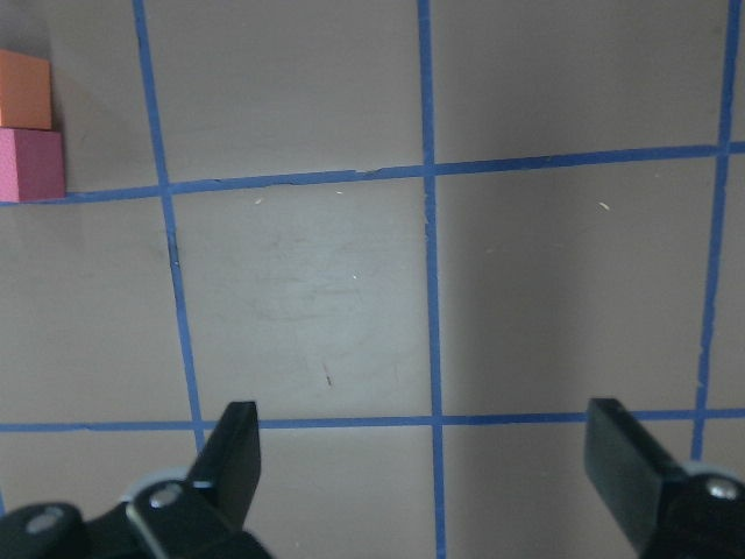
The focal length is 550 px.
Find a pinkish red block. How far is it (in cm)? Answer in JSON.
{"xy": [32, 168], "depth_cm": 46.1}
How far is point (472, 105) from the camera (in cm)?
45.5
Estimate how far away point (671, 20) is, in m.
0.426
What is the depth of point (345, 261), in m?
0.497
